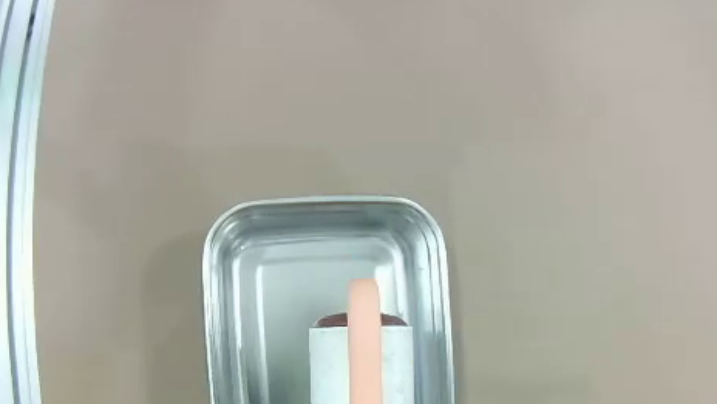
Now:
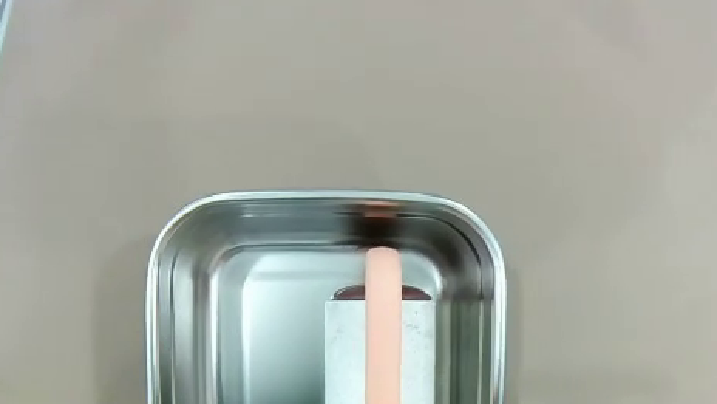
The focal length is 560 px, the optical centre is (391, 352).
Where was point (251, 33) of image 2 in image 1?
[247, 82]
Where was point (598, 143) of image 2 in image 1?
[509, 151]
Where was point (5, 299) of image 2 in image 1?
[61, 292]
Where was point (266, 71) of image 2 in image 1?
[261, 111]
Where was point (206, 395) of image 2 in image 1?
[231, 353]
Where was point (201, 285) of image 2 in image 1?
[225, 271]
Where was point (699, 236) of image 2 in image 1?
[591, 215]
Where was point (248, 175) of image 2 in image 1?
[253, 189]
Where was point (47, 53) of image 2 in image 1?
[82, 96]
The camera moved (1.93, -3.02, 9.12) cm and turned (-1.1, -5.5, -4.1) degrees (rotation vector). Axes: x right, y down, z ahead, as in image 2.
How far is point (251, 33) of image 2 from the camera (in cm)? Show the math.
In image 1: (247, 82)
Lens distortion: too large to triangulate
Depth by eye: about 23.2 cm
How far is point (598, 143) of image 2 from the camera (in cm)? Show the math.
In image 1: (509, 151)
Lens distortion: too large to triangulate
Depth by eye: about 25.3 cm
